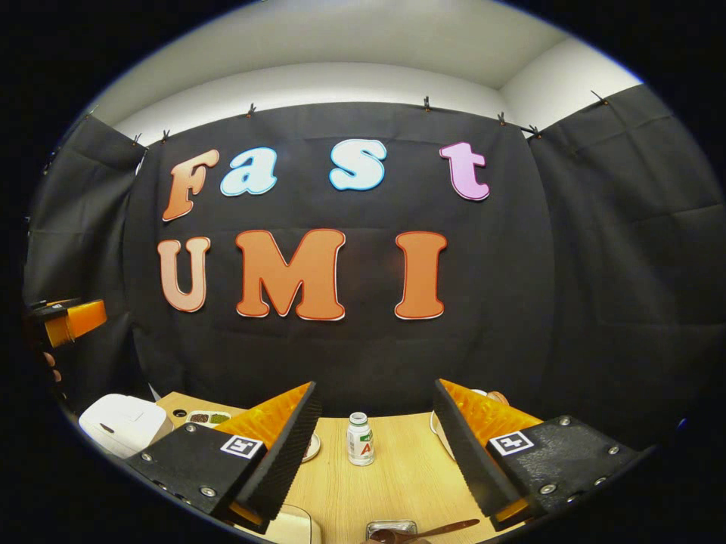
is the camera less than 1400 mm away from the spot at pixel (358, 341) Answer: Yes
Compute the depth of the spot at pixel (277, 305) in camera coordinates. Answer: 741 mm
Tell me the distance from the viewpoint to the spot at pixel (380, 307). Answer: 756 mm
